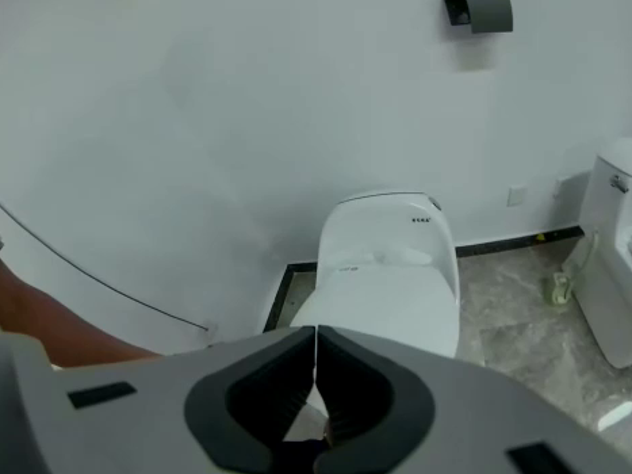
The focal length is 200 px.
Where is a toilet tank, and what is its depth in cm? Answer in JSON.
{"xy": [382, 243], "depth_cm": 59.0}
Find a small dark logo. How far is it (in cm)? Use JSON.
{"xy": [421, 220], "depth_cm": 49.9}
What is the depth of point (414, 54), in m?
0.461
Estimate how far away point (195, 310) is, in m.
0.692
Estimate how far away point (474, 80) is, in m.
0.453
